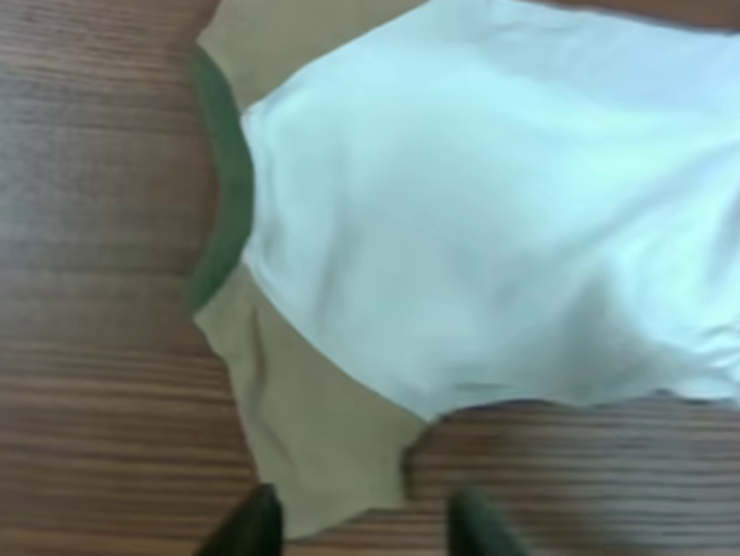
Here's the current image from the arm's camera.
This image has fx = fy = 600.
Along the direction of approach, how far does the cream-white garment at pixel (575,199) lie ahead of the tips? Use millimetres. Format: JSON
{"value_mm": 241}
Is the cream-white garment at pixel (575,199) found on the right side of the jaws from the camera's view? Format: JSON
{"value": true}
